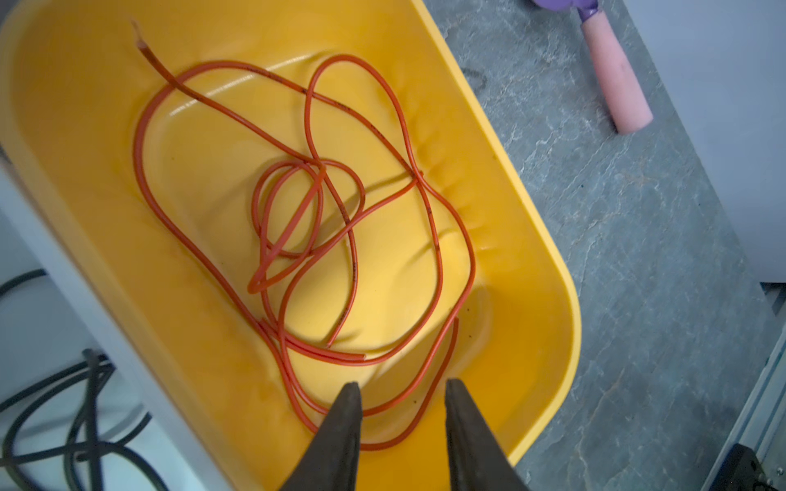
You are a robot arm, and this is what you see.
In the gripper's own frame, what is the left/right and up/down move toward the yellow tub at (80,82) (cm)? Format: JSON Count right and up as positive.
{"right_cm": -11.9, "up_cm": 9.1}
How far does the arm still need to advance before the fingertips are even with the yellow tub at (80,82) (cm)? Format: JSON
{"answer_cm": 5.9}
